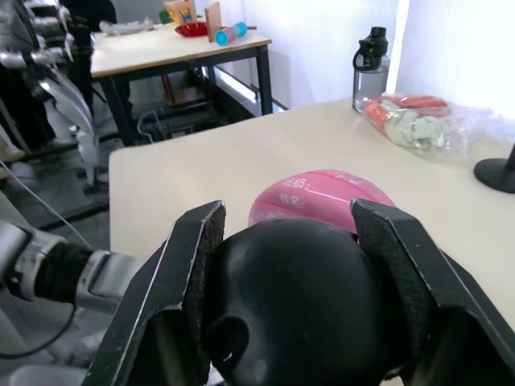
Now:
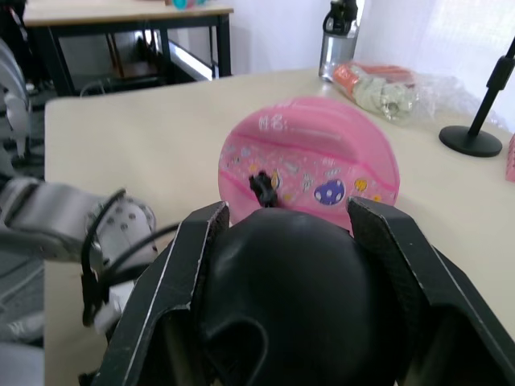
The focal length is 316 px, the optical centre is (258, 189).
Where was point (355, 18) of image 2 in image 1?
[385, 53]
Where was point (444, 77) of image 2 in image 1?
[478, 110]
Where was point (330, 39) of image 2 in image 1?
[360, 74]
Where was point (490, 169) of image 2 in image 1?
out of view
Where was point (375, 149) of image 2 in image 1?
hidden
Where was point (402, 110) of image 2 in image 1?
[434, 145]
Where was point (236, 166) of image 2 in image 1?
hidden
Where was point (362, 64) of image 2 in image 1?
[394, 98]
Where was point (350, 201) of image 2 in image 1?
on the gripper
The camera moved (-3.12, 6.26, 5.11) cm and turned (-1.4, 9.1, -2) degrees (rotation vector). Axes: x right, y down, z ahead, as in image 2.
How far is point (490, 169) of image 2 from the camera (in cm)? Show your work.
Same point in image 1: out of view, so can't triangulate
Estimated depth ≈ 49.7 cm
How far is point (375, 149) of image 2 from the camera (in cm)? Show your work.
Same point in image 1: hidden, so can't triangulate
Estimated depth ≈ 26.4 cm
